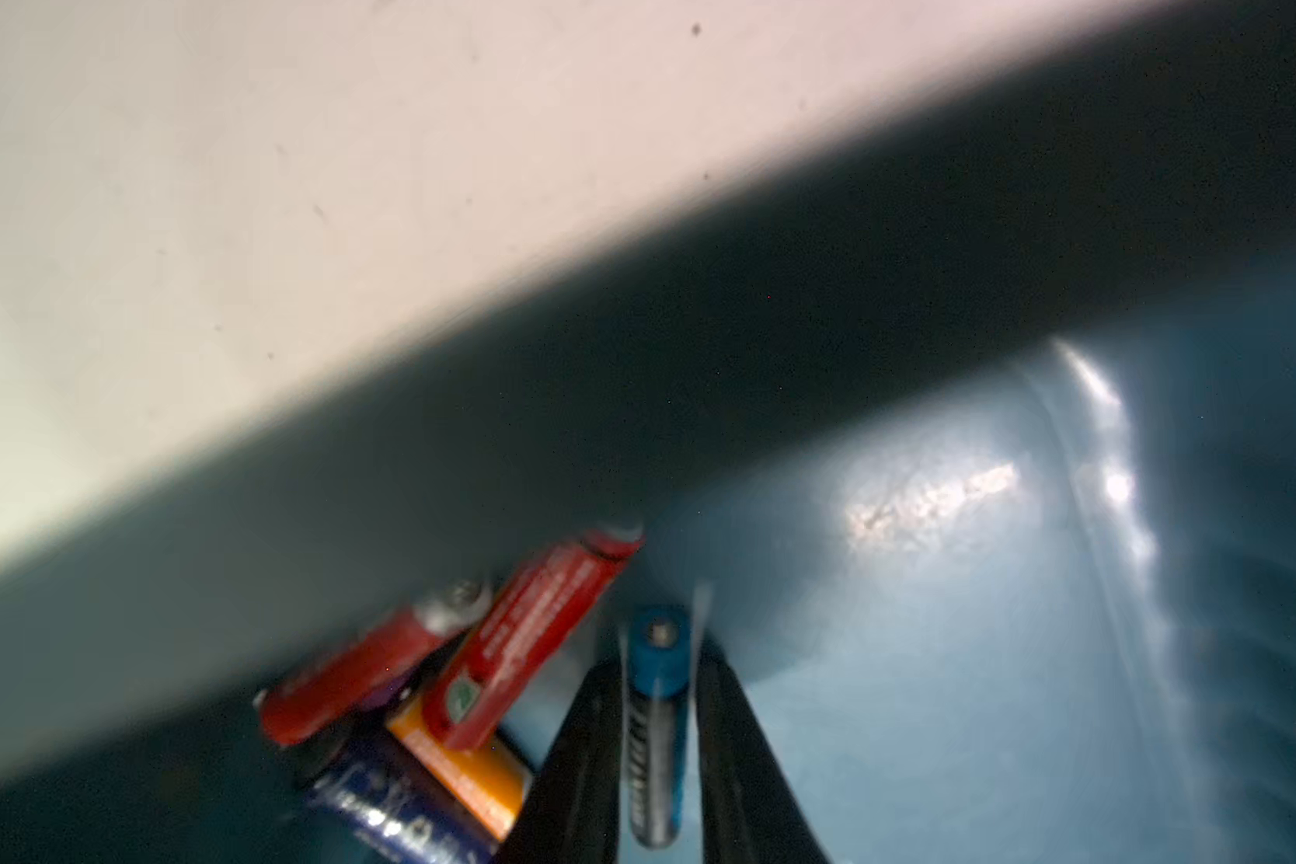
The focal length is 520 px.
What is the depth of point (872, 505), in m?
0.079
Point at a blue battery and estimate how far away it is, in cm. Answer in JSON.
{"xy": [658, 667], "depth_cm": 8.0}
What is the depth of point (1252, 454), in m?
0.072
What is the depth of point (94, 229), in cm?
7.4
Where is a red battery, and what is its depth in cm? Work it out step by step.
Position in the image: (559, 583)
Edges: (496, 600), (557, 649)
Size in the image = sqrt((557 - 496)^2 + (649 - 600)^2) = 78 px
Real size ≈ 1.1 cm
Depth = focal length * real size / size in the image = 520 * 1.1 / 78 = 7.3 cm
